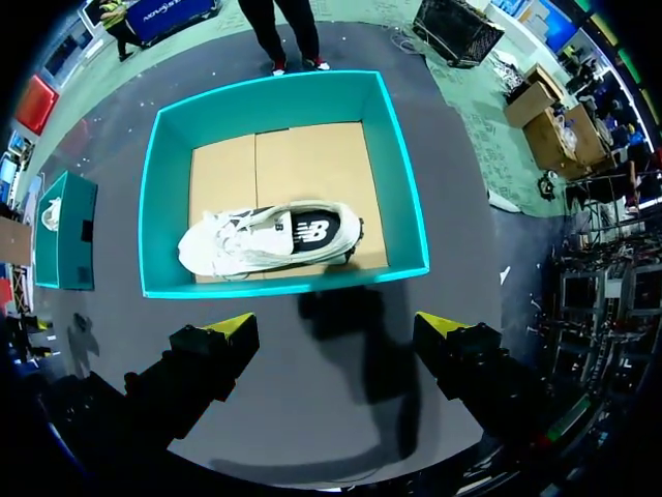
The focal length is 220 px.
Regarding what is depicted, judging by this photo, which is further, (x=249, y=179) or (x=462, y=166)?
(x=462, y=166)

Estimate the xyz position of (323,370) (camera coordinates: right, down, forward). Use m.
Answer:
(-0.022, 0.233, 0.338)

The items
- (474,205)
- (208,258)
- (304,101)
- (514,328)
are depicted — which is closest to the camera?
(208,258)

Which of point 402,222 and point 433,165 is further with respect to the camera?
point 433,165

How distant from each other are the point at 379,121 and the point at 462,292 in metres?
0.352

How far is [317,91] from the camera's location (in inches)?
11.53

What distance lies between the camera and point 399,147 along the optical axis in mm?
250

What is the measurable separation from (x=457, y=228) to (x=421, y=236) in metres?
0.214

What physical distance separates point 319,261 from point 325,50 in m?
1.830

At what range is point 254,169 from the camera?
36.7 centimetres

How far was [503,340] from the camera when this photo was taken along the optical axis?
1155 millimetres

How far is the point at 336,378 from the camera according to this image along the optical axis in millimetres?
338

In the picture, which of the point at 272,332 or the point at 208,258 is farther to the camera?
the point at 272,332

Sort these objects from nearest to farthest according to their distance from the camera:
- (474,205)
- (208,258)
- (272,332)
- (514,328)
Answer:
(208,258), (272,332), (474,205), (514,328)

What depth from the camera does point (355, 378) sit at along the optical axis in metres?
0.340

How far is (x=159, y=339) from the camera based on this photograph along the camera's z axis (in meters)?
0.314

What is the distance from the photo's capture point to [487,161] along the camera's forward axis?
1.282 metres

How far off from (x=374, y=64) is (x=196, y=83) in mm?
1423

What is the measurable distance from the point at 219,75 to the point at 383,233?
2.289ft

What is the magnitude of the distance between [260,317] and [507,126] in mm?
2329

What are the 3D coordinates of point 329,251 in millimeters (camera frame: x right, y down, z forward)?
(-8, 15, 265)

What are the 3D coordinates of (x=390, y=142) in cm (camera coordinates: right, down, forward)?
(7.5, -13.2, 27.5)

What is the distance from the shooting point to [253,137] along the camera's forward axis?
372 mm
